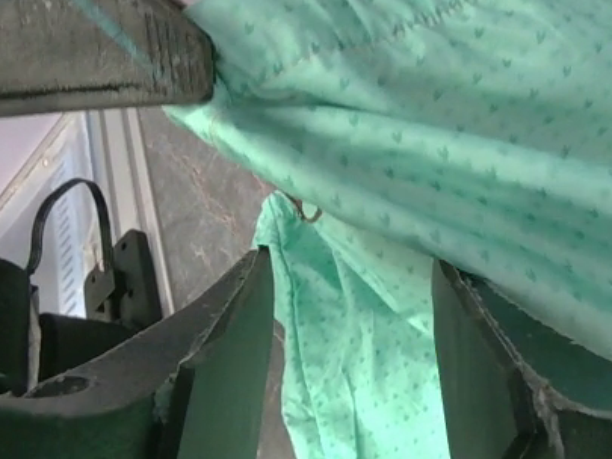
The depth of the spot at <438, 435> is 25.3 cm.
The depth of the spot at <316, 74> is 13.5 cm.
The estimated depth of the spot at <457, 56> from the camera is 14.7 cm.
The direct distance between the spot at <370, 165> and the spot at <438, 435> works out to 15.3 cm.
